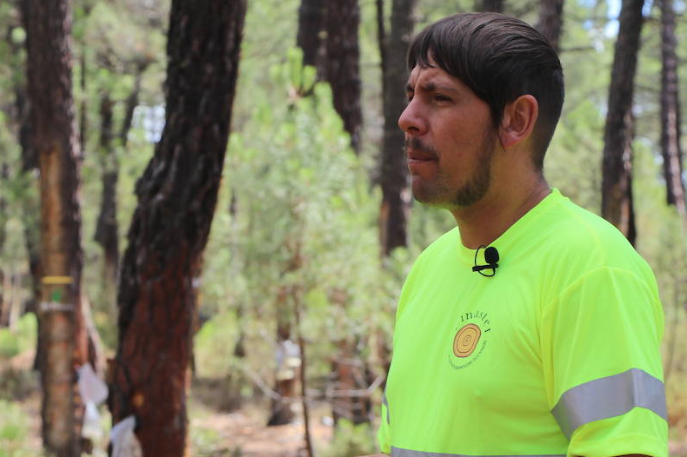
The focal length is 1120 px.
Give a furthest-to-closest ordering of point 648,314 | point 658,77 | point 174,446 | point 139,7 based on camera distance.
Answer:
point 658,77, point 139,7, point 174,446, point 648,314

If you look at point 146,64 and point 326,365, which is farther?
point 146,64

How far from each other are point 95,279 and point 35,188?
51.8 ft

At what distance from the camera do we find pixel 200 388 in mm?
16632

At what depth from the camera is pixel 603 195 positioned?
12.4 meters

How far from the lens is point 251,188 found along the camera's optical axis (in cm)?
958

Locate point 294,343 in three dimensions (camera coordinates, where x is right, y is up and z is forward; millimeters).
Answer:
(-432, -1014, 9858)

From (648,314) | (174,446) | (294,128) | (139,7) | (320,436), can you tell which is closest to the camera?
(648,314)

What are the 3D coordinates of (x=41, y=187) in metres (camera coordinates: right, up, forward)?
(-2.58, 0.35, 9.65)

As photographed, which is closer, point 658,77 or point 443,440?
point 443,440

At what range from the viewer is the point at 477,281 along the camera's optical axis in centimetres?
193

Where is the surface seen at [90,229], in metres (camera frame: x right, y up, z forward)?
(-8.65, -0.05, 38.51)

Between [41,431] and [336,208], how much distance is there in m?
3.55

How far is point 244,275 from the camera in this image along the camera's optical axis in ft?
32.0

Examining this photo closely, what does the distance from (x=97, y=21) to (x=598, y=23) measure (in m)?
13.1

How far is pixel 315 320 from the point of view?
372 inches

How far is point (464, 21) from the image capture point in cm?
193

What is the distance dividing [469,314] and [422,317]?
19 centimetres

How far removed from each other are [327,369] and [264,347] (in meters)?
2.73

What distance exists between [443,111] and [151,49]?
18248 millimetres

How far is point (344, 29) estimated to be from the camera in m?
12.4

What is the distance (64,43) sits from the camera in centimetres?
955

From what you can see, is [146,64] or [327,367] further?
[146,64]
